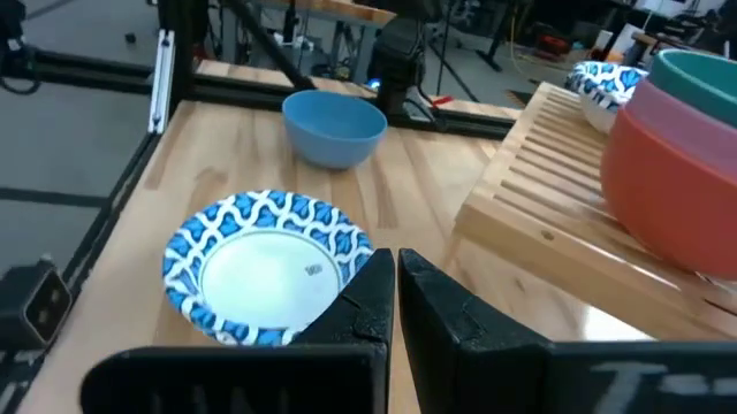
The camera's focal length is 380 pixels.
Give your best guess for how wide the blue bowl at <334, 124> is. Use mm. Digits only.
129
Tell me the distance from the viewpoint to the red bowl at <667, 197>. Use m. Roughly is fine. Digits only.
0.20
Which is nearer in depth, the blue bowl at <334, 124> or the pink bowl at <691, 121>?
pink bowl
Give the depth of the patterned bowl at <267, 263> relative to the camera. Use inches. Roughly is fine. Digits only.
15
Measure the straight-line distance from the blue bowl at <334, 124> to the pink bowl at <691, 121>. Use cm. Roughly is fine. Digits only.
46
